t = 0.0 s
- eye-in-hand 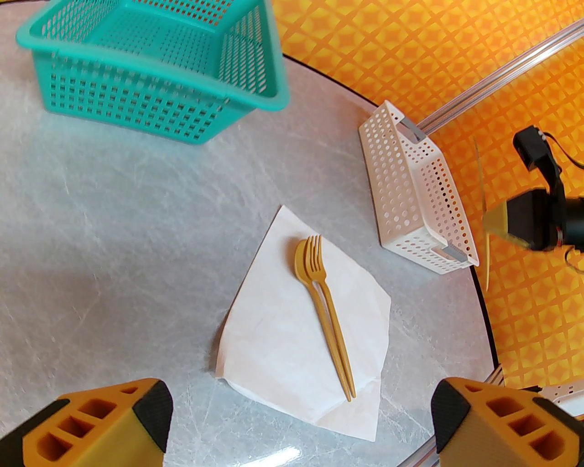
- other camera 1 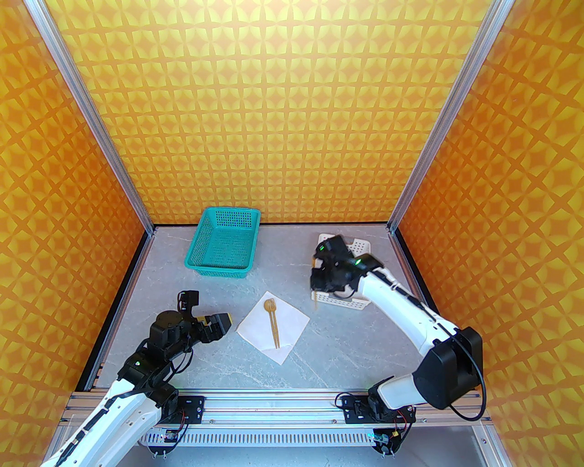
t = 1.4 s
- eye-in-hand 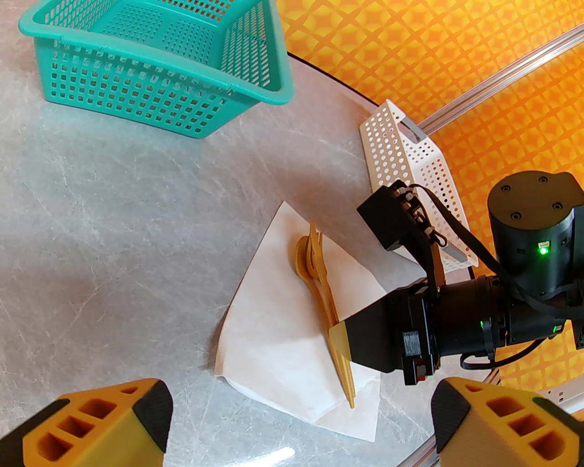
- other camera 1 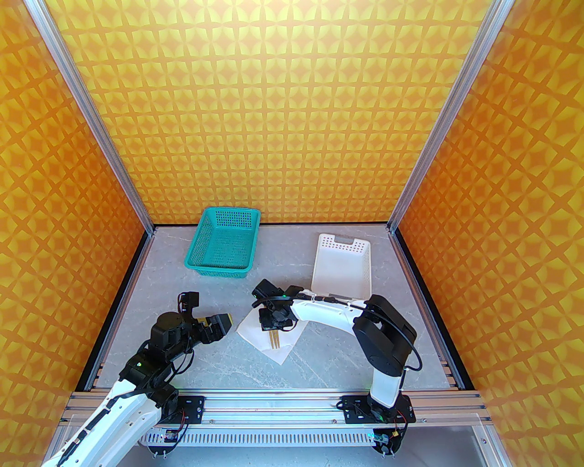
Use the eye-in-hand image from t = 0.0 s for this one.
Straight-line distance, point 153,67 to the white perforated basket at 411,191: 36.0 centimetres.
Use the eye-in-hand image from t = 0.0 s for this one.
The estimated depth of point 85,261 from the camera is 19.0 centimetres.
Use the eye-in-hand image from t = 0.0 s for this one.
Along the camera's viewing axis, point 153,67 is 16.6 centimetres out.
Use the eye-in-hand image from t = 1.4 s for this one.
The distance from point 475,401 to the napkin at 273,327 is 21.2 centimetres.
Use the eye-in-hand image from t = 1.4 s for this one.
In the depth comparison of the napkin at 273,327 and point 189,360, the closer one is point 189,360.
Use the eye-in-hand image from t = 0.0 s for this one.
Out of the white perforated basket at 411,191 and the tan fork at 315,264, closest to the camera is the tan fork.
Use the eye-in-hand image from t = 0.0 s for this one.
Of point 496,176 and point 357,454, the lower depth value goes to point 357,454.
